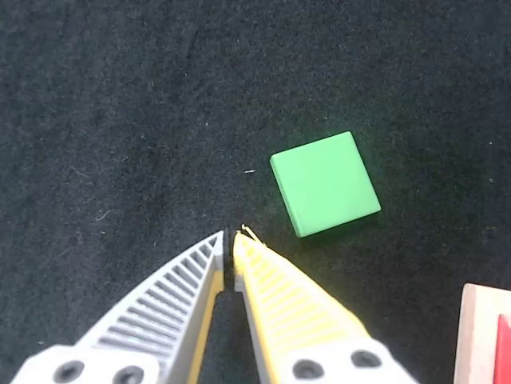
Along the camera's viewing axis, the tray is 14.1 cm out.
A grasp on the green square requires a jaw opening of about 3.5 cm.
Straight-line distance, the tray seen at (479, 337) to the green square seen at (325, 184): 8.4 cm.
